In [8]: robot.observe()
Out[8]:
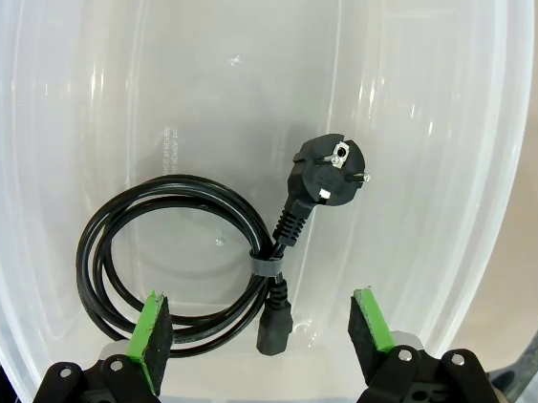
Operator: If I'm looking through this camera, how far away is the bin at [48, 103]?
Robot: 17.6 cm
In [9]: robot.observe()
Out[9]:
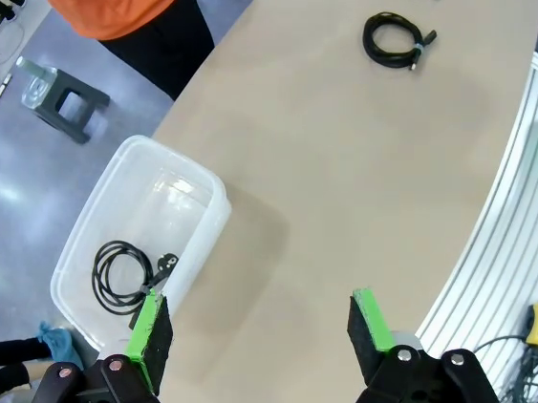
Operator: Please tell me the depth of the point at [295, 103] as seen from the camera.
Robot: 61.0 cm
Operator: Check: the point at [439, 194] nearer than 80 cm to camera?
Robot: yes
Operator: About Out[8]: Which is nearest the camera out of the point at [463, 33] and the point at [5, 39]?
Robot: the point at [5, 39]
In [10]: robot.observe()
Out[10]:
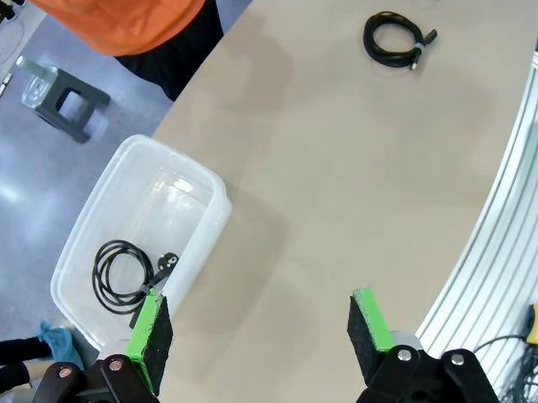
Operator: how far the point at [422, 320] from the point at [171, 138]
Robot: 55.5 cm
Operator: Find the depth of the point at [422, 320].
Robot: 47.9 cm
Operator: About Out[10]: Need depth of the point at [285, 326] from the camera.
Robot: 52.5 cm
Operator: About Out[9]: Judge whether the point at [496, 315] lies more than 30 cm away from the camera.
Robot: yes
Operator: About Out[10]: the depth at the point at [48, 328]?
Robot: 152.5 cm
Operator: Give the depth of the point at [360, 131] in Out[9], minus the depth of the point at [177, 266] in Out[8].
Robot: 34.4 cm
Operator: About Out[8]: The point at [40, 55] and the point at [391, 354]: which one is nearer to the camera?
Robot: the point at [391, 354]
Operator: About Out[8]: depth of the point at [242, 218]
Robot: 19.1 cm
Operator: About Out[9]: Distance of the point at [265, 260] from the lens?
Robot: 55.7 cm
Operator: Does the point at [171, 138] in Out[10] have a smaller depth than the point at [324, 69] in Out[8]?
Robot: no
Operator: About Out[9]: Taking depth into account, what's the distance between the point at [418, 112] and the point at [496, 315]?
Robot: 43.2 cm
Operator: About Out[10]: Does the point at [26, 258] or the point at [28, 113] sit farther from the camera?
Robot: the point at [28, 113]
